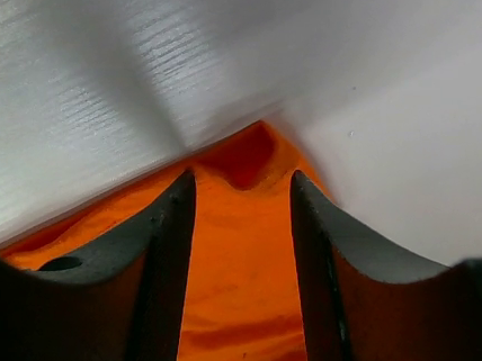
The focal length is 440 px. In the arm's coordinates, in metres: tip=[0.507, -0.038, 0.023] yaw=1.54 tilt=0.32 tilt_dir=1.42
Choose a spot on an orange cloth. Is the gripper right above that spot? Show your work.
Orange cloth: at (240, 339)
Going straight down, the gripper lands at: (232, 155)
Error right in the image ≈ -0.001 m
Error up in the image ≈ -0.287 m
Image right, in the arm's axes = (cos(yaw), sin(yaw)) = (cos(1.54), sin(1.54)) = (0.031, 1.000)
Image up, in the arm's axes = (-sin(yaw), cos(yaw)) = (-1.000, 0.031)
Move = error right × image right + error up × image up = -0.001 × (0.031, 1.000) + (-0.287) × (-1.000, 0.031) = (0.287, -0.010) m
Goal = tip + move = (0.507, -0.038) + (0.287, -0.010) = (0.794, -0.048) m
Length of the move = √(0.287² + (-0.010)²) = 0.287 m
Lined up (within 0.02 m)? 0.287 ≥ 0.02, so no
